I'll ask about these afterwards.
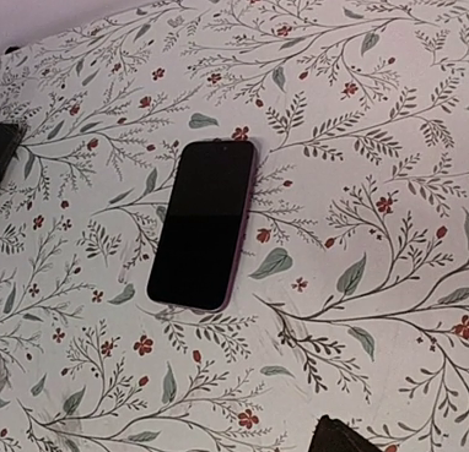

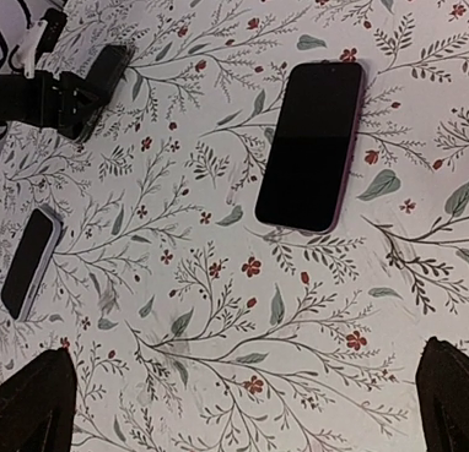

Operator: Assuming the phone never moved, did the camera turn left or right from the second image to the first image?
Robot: right
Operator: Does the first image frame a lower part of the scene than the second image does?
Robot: no
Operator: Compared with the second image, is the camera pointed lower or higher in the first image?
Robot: higher
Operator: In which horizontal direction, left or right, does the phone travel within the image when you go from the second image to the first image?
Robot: left
